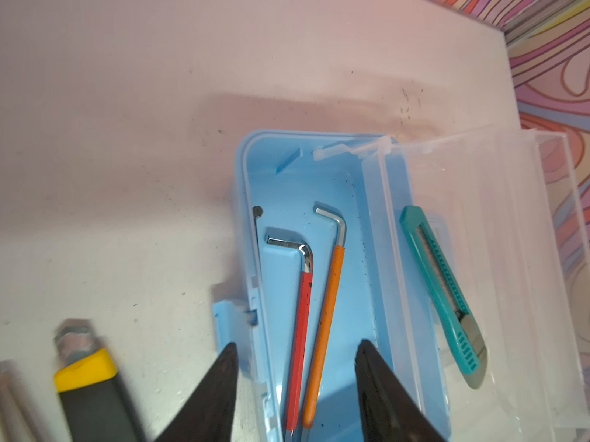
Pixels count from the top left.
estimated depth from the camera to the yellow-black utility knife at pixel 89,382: 16.5 centimeters.
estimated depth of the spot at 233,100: 23.7 centimeters.
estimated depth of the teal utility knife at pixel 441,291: 20.5 centimeters.
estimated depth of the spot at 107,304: 18.3 centimeters.
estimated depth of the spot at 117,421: 16.8 centimeters.
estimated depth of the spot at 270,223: 23.7 centimeters.
